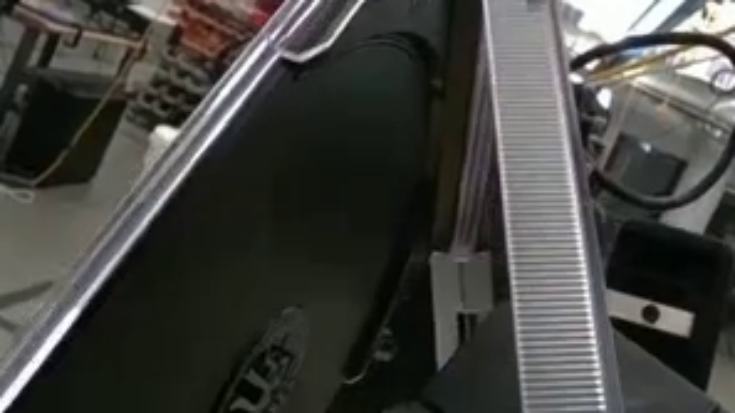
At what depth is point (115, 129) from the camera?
201.86 inches

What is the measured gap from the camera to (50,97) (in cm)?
467.5

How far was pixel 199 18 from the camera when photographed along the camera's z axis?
511.0 centimetres

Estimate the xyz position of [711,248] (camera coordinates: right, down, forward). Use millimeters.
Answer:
(118, 15, 262)

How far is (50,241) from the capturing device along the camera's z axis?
4.06 metres

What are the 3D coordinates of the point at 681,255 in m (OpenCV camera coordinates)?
(0.108, 0.017, 0.264)

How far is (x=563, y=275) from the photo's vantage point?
7.9 cm

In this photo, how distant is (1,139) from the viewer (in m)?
4.66

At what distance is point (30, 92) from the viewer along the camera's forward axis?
15.232ft

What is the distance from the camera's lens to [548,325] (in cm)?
7.7

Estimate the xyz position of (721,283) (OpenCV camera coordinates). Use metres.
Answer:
(0.121, 0.026, 0.260)

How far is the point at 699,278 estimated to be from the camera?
263mm
